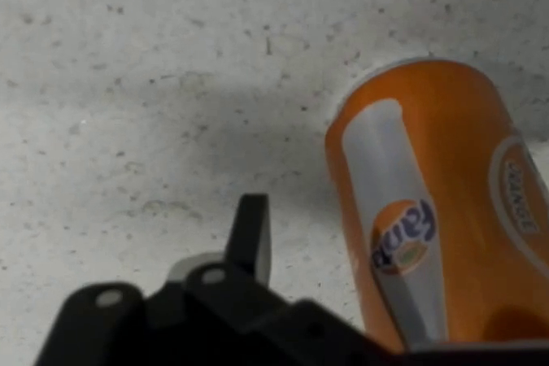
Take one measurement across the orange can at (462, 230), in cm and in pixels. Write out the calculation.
Physical span: about 5.5 cm
Edges: (355, 285), (546, 188)
Span in pixels = sqrt((546 - 355)^2 + (285 - 188)^2) = 214 px
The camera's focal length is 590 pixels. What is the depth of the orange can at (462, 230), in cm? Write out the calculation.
Distance = focal length * physical span / span in pixels = 590 * 5.5 / 214 = 15.2 cm
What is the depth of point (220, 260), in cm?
11.9
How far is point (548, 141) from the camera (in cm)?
21.4
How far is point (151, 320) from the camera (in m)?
0.111
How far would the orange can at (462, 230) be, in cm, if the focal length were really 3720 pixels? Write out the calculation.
Distance = focal length * physical span / span in pixels = 3720 * 5.5 / 214 = 95.6 cm
